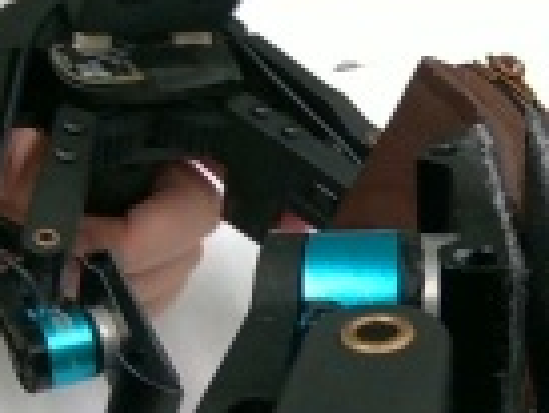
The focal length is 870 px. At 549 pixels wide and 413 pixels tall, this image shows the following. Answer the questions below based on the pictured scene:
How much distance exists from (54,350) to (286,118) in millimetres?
97

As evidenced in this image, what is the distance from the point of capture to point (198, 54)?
25.1 cm

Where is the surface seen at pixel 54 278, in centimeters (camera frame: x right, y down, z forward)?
(-4.6, 1.6, 19.6)

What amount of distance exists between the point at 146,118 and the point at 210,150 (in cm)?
1.9

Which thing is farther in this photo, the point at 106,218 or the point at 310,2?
the point at 310,2

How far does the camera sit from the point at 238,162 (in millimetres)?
245

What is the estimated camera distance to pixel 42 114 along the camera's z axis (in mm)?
238

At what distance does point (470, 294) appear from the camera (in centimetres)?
8.3

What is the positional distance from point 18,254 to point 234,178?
6.7 cm

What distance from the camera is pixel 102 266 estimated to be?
196 millimetres

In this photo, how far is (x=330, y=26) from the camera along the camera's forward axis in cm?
55.1

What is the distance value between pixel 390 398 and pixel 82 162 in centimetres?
16.3

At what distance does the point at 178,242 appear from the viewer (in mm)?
273

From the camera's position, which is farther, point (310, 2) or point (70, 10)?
point (310, 2)

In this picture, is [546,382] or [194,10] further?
[194,10]

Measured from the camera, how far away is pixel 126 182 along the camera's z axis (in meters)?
0.27

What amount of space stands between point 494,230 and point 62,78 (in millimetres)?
165

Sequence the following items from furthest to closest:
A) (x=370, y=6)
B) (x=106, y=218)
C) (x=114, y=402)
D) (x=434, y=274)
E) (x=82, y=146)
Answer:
(x=370, y=6), (x=106, y=218), (x=82, y=146), (x=114, y=402), (x=434, y=274)

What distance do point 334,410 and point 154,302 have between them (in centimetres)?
22.7

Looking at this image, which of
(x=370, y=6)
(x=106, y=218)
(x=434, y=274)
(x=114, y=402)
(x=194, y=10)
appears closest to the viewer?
(x=434, y=274)

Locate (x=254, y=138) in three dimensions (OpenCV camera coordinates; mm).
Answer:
(-4, -18, 239)

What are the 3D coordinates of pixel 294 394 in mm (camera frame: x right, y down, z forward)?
(2, 14, 65)

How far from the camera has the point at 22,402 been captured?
316 mm
